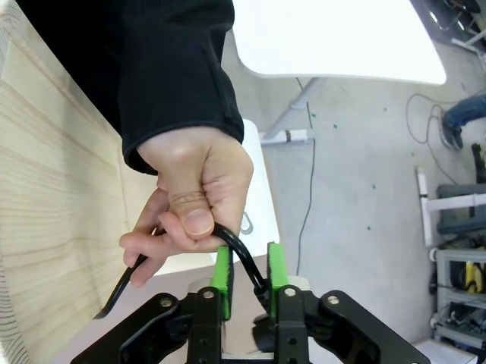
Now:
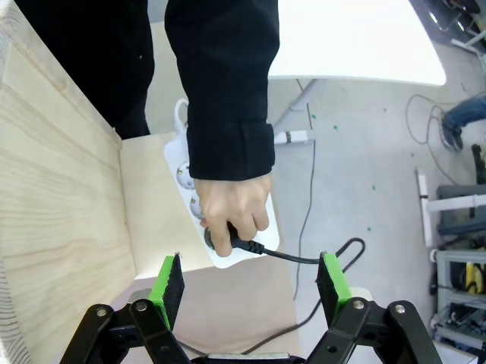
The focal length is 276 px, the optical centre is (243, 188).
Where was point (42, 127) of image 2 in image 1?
[42, 125]
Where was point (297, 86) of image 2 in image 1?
[297, 84]
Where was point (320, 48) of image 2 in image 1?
[320, 46]
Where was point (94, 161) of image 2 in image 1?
[94, 159]
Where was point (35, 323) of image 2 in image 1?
[34, 322]
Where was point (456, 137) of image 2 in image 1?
[455, 136]
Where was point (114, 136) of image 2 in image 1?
[114, 134]
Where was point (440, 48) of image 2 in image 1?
[440, 47]
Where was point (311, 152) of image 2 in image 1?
[311, 151]
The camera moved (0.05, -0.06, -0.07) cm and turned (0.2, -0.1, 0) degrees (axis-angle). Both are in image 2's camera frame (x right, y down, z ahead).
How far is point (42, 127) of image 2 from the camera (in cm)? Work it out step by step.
In image 1: (42, 125)
Lens distortion: too large to triangulate
Depth ≈ 15.1 cm
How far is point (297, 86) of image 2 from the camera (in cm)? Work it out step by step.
In image 1: (297, 84)
Lens distortion: too large to triangulate
Depth ≈ 149.9 cm
